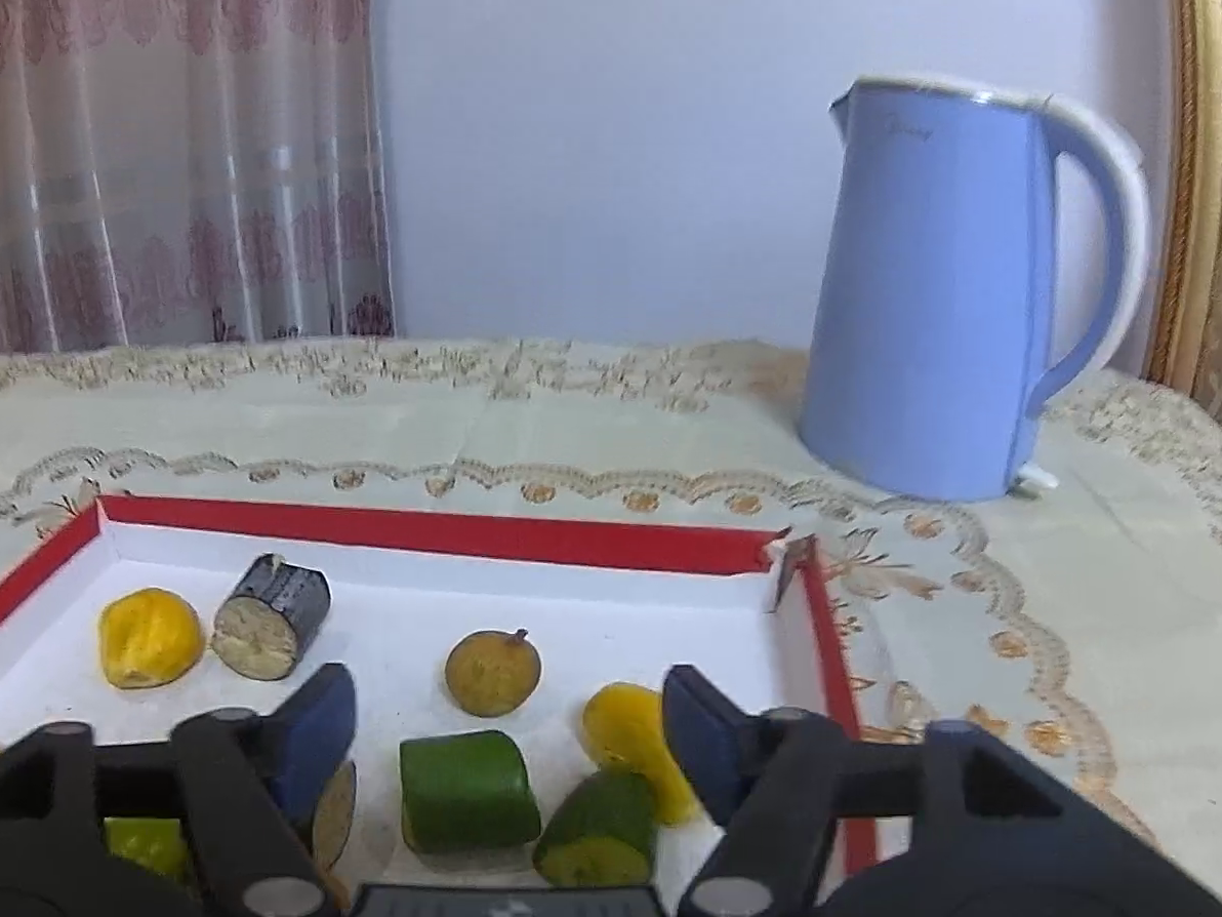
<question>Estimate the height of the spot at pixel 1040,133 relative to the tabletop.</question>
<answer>It's 20.9 centimeters up.</answer>
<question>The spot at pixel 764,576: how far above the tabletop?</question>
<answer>Its height is 1.9 centimeters.</answer>
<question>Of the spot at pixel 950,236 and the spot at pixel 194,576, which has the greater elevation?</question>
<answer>The spot at pixel 950,236 is higher.</answer>
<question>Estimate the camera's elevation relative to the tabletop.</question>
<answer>The camera is at 18.9 centimeters.</answer>
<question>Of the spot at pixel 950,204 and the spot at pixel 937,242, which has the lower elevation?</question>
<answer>The spot at pixel 937,242 is lower.</answer>
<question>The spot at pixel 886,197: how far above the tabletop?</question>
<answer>It's 15.7 centimeters up.</answer>
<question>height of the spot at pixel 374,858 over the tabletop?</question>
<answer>Its height is 0.0 centimeters.</answer>
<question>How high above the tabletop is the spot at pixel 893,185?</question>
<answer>Its height is 16.5 centimeters.</answer>
